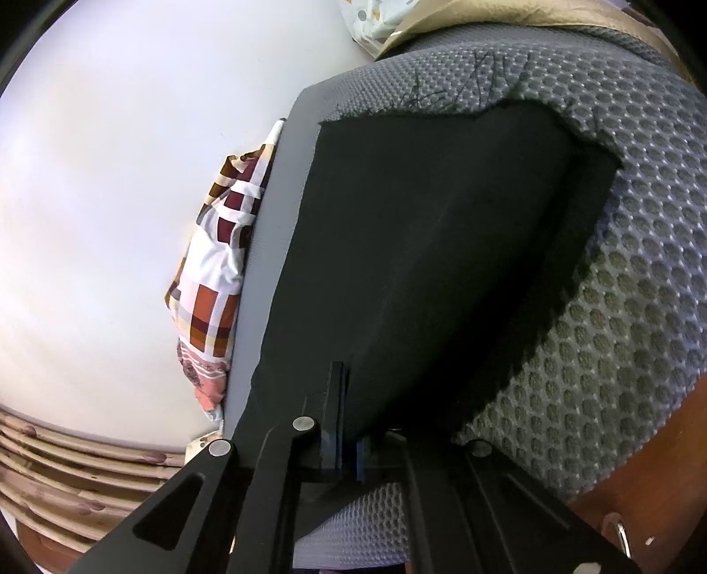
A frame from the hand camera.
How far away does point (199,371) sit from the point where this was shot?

Depth: 0.620 m.

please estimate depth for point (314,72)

Somewhere near 0.447 m.

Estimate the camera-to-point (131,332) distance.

Approximately 0.665 m.

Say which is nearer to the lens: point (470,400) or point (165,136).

Point (470,400).

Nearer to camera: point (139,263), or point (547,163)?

Point (547,163), by the look of it.

